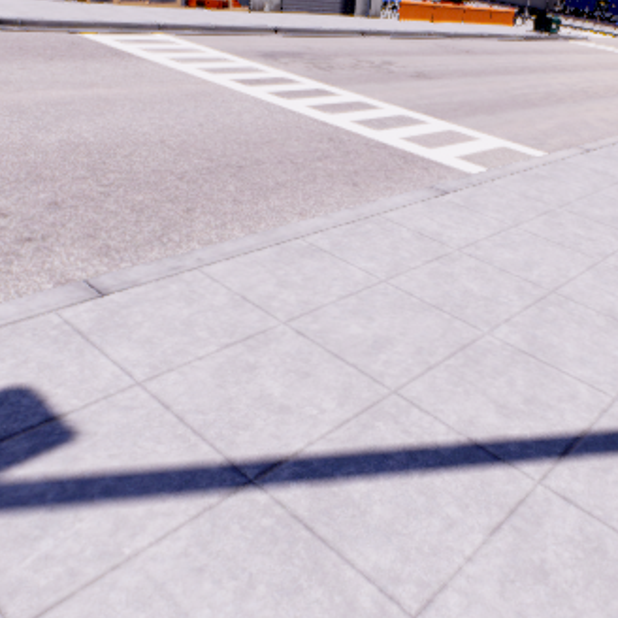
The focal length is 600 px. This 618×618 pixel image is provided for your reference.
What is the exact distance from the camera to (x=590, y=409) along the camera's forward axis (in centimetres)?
437

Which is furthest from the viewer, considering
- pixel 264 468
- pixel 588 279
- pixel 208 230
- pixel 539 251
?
pixel 208 230

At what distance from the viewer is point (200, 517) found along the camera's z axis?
3.48m

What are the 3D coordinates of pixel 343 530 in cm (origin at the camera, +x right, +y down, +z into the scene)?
(21, 124, 340)

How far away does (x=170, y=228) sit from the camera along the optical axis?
748 cm

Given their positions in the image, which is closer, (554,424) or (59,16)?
(554,424)

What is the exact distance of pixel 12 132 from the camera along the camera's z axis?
10242 mm

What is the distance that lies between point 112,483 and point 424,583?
6.10ft

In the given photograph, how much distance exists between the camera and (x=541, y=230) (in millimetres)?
7540

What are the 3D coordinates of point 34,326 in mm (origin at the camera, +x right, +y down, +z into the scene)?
(-2048, 135, 5066)

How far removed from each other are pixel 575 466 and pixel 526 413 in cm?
57

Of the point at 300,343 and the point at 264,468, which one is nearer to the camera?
the point at 264,468

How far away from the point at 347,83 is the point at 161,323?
13410 millimetres

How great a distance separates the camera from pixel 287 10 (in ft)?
98.6

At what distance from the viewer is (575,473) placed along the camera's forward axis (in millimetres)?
3785

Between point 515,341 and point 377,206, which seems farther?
point 377,206

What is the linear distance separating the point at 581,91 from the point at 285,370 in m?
20.2

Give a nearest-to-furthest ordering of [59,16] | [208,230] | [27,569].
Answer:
1. [27,569]
2. [208,230]
3. [59,16]

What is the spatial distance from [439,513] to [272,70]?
16.0 metres

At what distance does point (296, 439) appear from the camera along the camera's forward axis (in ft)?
13.2

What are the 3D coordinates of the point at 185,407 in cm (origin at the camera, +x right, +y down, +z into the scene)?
(-80, 67, 428)

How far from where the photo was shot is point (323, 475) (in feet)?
12.3

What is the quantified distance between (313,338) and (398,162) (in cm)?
639
